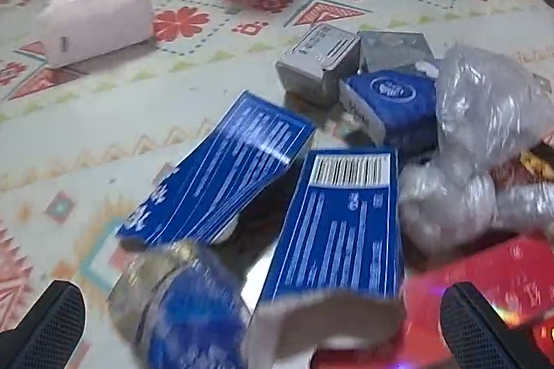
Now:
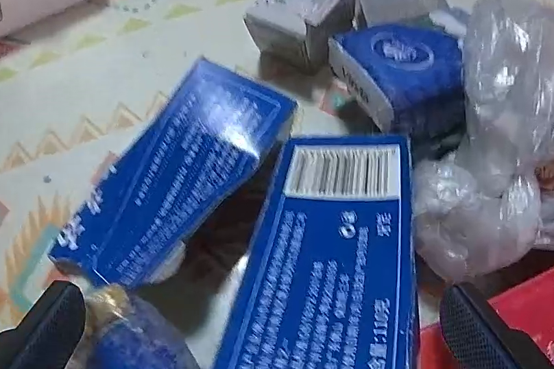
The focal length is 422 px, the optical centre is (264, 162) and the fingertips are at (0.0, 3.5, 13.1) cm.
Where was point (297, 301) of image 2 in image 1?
[320, 243]
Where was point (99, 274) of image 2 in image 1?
[165, 244]
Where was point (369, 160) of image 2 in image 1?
[368, 163]
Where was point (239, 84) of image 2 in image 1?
[274, 111]
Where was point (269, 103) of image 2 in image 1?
[296, 125]
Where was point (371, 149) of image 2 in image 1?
[370, 157]
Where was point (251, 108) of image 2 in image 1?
[284, 128]
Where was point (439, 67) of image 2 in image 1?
[419, 100]
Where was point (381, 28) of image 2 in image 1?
[379, 73]
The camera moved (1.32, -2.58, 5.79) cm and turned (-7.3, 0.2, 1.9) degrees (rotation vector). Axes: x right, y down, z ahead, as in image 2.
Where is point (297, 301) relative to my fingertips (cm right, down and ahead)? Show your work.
In image 1: (320, 243)
Lens distortion: small
Without the rotation = (320, 243) rotated by (7.3, -0.2, -1.9) degrees = (319, 186)
Parallax in y = 186 − 301 = -115 px
Pixels from centre = 186 − 162 = 24 px
Depth = (focal length × move down − pixels from centre × move ahead) ÷ parallax = (422 × (-2.58) − 24 × 5.79) ÷ (-115) = (-1088.76 − 138.96) ÷ (-115) = -1227.72 ÷ (-115) = 10.7 cm
Right of the camera ≈ 0.9 cm
Down from the camera ≈ 3.7 cm
Offset = (right, down, depth) − fingertips = (0.9, 3.7, 10.7) − (0.0, 3.5, 13.1) = (0.9, 0.2, -2.4) cm
Between the fingers? yes
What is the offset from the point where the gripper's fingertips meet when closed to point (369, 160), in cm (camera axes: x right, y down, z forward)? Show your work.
In image 1: (368, 163)
Lens distortion: small
Without the rotation = (368, 163) rotated by (7.3, -0.2, -1.9) degrees = (366, 106)
Parallax in y = 106 − 160 = -54 px
Pixels from centre = 106 − 162 = -56 px
Depth = (focal length × move down − pixels from centre × move ahead) ÷ parallax = (422 × (-2.58) − (-56) × 5.79) ÷ (-54) = (-1088.76 − (-324.24)) ÷ (-54) = -764.52 ÷ (-54) = 14.2 cm
Right of the camera = (x − centre x) × depth ÷ focal length = (369 − 264) × 14.2 ÷ 422 = 3.5 cm
Down from the camera = (y − centre y) × depth ÷ focal length = (160 − 162) × 14.2 ÷ 422 = -0.1 cm
Offset = (right, down, depth) − fingertips = (3.5, -0.1, 14.2) − (0.0, 3.5, 13.1) = (3.5, -3.6, 1.1) cm
Between the fingers? no
